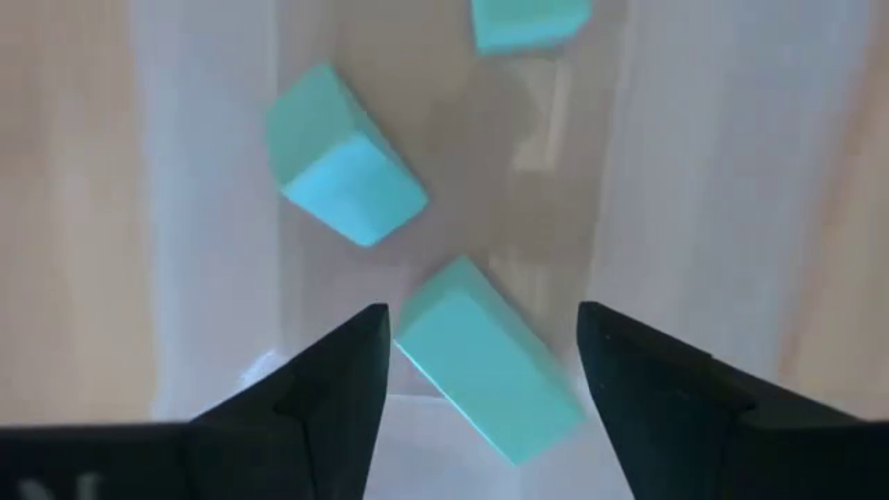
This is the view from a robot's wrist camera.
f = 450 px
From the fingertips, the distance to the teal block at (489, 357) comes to 0.030 m.
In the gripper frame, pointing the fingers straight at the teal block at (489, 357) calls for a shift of 0.003 m to the right and 0.023 m down.
